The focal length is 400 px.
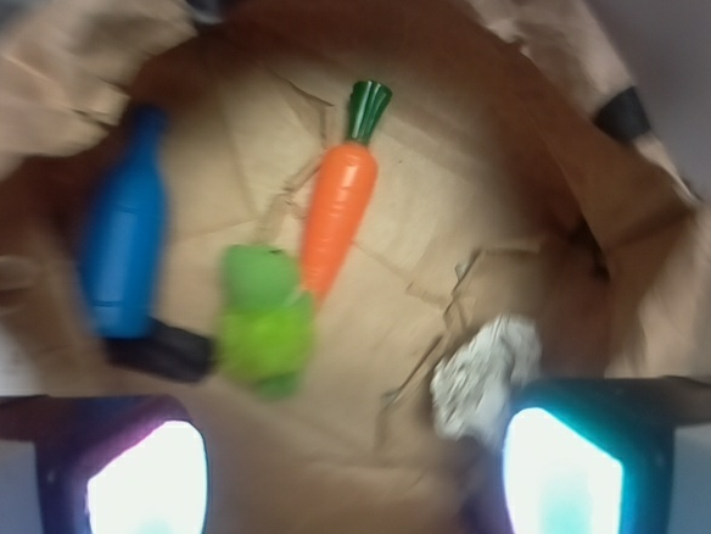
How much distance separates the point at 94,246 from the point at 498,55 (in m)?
0.193

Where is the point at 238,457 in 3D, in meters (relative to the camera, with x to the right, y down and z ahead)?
(-0.060, 0.098, 0.199)

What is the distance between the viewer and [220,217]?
205mm

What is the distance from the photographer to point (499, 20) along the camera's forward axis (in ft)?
0.478

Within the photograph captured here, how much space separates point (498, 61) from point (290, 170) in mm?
111

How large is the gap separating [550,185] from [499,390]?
116 mm

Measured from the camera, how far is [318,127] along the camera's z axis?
0.212 meters

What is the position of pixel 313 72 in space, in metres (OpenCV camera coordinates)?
(-0.022, -0.102, 0.209)

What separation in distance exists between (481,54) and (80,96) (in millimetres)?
164

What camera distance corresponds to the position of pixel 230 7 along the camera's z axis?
0.125m

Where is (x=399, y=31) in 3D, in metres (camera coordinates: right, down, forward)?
(0.022, -0.114, 0.194)

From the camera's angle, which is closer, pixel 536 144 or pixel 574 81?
pixel 574 81

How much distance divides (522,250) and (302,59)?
0.157 m

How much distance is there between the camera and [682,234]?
12.2 centimetres

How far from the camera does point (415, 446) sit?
21.6cm

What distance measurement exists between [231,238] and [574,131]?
0.161m

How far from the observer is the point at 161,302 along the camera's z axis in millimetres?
198

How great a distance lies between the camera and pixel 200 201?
8.01 inches

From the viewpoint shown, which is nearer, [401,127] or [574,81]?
[574,81]

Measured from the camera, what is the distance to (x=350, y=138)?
0.673 feet
